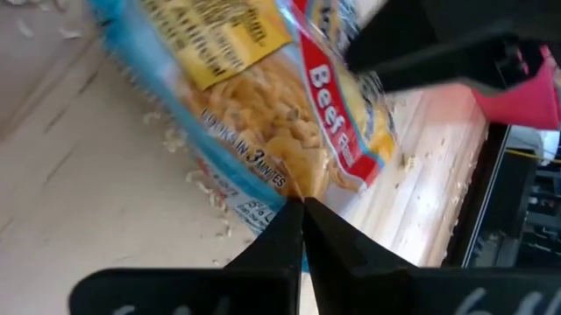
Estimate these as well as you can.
Q1. What distance is pixel (55, 180) from the camera at? Reply in plain English.
A1. Depth: 3.7 inches.

Q2. What distance is pixel (35, 17) from the camera at? Reply in plain English.
A2. Depth: 3.4 inches.

Q3. What distance is pixel (111, 249) from the camera at? Reply in plain English.
A3. Depth: 4.2 inches.

Q4. What distance is pixel (360, 225) from the camera at? Reply in plain English.
A4. Depth: 8.4 inches.

Q5. What distance is pixel (301, 32) from the camera at? Reply in plain English.
A5. Depth: 4.1 inches.

